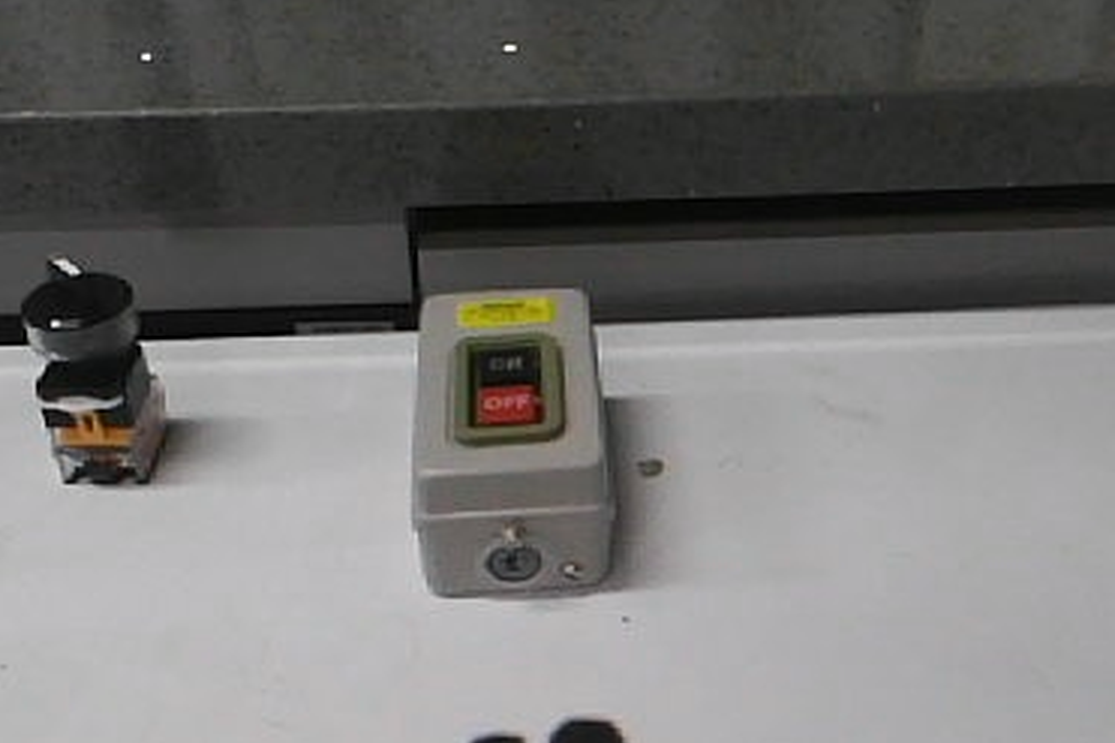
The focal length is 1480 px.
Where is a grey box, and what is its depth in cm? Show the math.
Position in the image: (512, 503)
Endpoints: (413, 442), (605, 442)
Size in pixels = 605 − 413 = 192 px
Actual size ≈ 5.6 cm
Distance = focal length × actual size / size in pixels = 1480 × 5.6 / 192 = 43.2 cm
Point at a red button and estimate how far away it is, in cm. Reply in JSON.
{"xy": [500, 404], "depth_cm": 43.8}
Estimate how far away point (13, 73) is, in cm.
53.9
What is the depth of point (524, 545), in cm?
43.1
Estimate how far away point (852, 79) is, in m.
0.511
